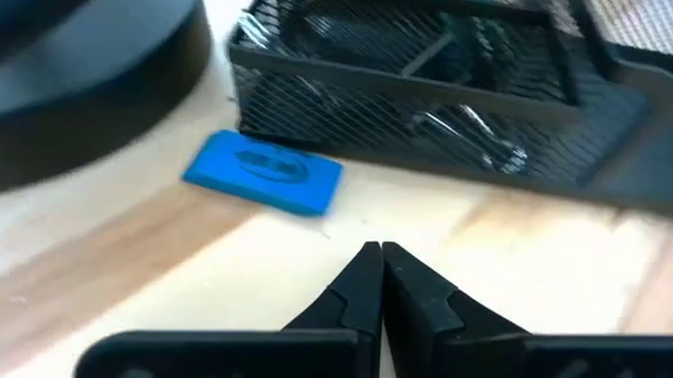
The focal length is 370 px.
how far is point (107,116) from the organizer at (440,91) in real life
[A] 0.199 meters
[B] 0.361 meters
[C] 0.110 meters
[C]
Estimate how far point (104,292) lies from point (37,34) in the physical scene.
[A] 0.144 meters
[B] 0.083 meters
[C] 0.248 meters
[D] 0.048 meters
[B]
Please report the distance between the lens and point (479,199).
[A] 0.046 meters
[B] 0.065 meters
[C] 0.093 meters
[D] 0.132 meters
[D]
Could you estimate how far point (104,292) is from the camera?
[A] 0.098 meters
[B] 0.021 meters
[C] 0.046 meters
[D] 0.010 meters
[A]
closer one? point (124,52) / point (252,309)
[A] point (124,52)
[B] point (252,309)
[B]
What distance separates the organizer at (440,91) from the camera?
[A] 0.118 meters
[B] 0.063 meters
[A]
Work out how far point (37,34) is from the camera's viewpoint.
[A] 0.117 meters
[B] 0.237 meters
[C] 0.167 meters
[A]
